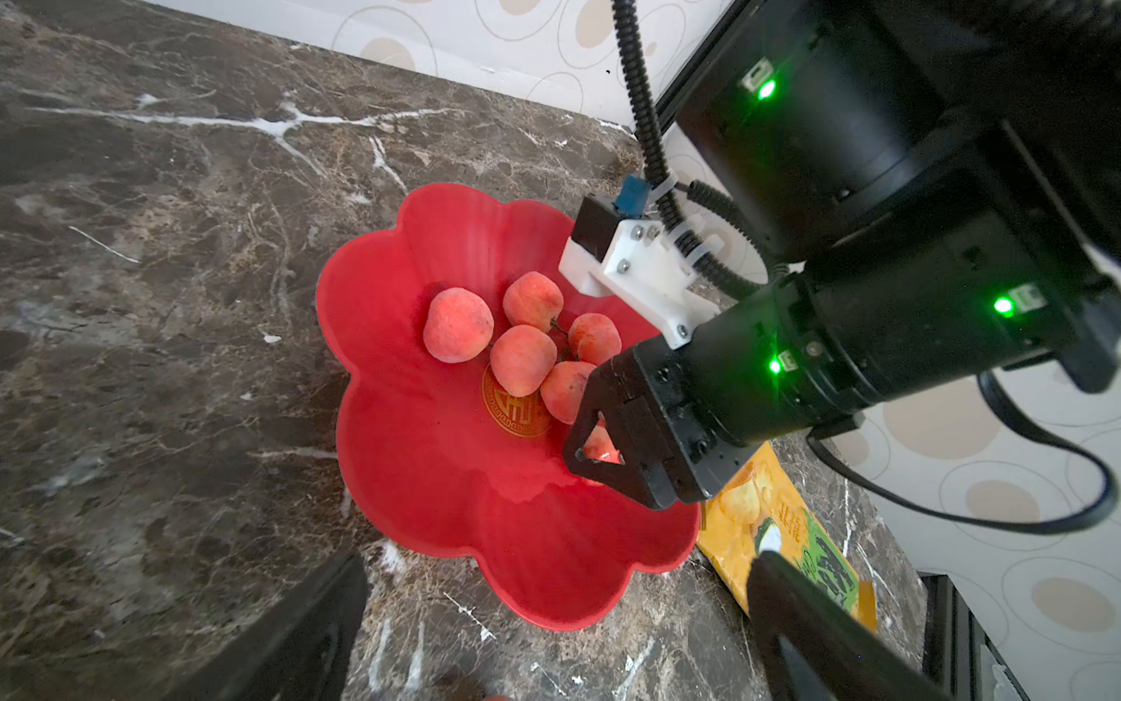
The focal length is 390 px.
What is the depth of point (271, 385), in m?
0.195
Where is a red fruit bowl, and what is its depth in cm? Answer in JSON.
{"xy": [461, 483], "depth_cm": 21.5}
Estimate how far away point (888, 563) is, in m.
0.449
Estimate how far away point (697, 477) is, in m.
0.156
